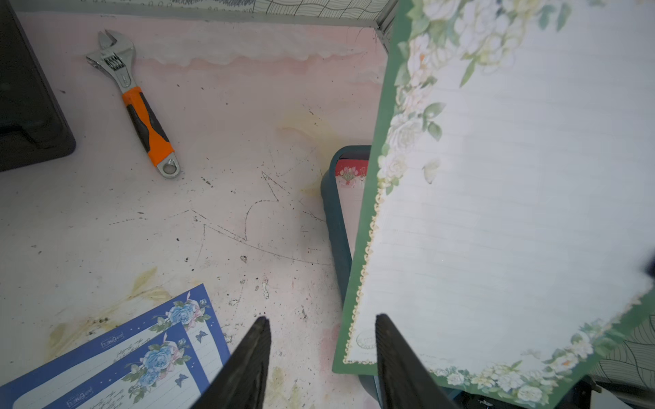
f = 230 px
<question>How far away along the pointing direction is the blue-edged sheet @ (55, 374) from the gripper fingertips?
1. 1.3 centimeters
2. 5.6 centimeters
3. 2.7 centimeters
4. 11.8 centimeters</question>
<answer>2</answer>
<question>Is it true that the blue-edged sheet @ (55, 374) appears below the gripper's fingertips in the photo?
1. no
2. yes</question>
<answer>2</answer>
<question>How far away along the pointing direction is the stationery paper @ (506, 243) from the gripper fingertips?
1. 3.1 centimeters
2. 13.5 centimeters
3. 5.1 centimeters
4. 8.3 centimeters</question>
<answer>3</answer>
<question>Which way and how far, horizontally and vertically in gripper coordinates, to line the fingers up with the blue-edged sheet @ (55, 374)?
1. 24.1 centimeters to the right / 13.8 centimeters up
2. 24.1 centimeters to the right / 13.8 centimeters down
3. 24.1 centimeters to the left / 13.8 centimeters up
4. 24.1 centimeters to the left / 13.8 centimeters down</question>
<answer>4</answer>
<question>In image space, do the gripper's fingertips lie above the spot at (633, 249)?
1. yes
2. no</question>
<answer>2</answer>
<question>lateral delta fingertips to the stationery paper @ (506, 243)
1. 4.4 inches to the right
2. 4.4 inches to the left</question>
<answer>1</answer>
